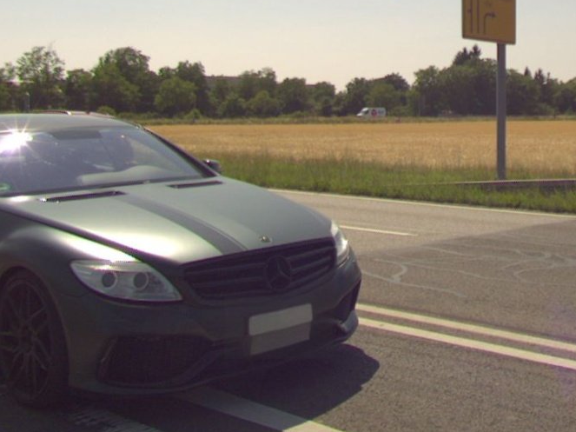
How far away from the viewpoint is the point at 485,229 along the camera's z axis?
11.6 metres

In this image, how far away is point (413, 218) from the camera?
13.0 metres

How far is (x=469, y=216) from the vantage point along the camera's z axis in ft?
44.6

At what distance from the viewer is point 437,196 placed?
1549 centimetres

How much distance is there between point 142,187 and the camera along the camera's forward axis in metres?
6.23

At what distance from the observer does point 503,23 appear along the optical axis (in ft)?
64.8

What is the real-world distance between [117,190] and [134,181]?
0.65 m

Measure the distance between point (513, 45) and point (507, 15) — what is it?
0.74 m

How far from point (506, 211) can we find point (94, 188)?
30.8ft

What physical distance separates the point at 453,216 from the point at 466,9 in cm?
700

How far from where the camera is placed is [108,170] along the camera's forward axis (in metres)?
6.99

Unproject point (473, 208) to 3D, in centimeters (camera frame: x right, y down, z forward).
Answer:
(320, -10, 1473)

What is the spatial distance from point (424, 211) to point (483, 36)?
653 centimetres

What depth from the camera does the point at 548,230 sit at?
37.4 feet

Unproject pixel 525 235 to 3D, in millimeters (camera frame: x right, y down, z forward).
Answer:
(3051, 263, 10950)

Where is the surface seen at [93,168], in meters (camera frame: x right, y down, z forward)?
(-1.50, -0.39, 7.16)

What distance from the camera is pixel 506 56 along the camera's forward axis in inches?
777
